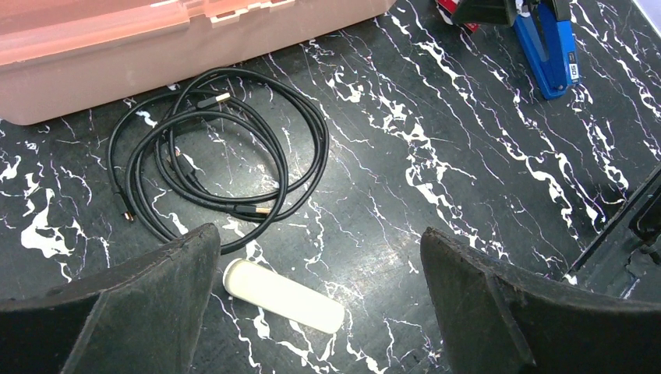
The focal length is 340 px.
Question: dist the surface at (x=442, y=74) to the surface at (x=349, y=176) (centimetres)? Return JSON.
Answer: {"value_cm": 18.5}

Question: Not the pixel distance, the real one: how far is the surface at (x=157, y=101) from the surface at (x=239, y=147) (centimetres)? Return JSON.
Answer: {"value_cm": 8.7}

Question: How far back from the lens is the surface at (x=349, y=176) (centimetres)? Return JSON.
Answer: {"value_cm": 35.2}

